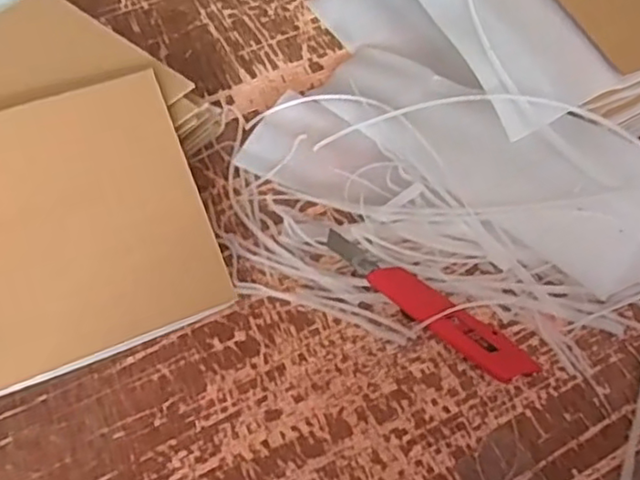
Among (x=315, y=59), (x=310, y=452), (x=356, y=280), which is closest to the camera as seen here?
(x=310, y=452)

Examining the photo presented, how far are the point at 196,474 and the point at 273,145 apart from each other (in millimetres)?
264

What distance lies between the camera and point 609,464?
1.348ft

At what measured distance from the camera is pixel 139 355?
50.1cm

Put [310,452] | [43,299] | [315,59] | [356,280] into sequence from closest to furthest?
[310,452]
[356,280]
[43,299]
[315,59]

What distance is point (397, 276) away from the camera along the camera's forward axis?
47.7 centimetres

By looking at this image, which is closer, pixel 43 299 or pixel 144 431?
pixel 144 431

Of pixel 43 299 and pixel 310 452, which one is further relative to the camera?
pixel 43 299

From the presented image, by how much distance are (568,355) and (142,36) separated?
0.542 metres

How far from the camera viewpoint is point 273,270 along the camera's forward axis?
0.517 metres

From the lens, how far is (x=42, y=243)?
0.562 m

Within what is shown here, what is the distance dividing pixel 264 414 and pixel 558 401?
20.1 centimetres

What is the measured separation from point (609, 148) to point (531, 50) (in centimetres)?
10.9

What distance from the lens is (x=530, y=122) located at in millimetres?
467

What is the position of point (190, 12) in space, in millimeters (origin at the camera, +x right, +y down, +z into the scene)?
(-141, -256, 724)

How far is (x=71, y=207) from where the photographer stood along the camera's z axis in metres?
0.573

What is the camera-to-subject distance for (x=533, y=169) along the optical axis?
1.518 feet

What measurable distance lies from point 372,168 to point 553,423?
9.58 inches

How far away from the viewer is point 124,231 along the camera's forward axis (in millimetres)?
574

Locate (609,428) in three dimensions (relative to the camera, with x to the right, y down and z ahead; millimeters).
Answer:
(194, 126, 420)

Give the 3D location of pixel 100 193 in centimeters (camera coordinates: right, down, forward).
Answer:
(-18.3, -4.2, 57.9)

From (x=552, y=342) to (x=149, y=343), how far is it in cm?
29.3

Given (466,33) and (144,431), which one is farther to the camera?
(466,33)
